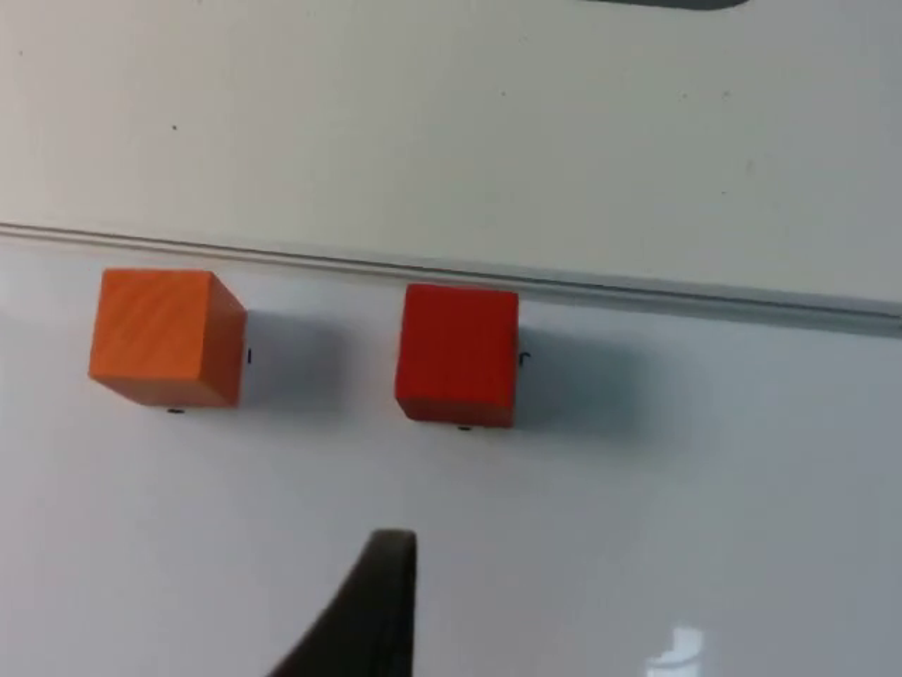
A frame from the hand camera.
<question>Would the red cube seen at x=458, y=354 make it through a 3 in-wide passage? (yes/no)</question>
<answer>yes</answer>
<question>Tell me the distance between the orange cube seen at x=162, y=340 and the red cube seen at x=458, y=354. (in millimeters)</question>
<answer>about 126 mm</answer>
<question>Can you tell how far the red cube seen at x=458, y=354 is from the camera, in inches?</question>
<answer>about 13.7 in</answer>
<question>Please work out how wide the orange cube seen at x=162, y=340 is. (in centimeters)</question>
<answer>about 6.8 cm</answer>
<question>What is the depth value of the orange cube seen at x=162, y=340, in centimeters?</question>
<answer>about 36.4 cm</answer>
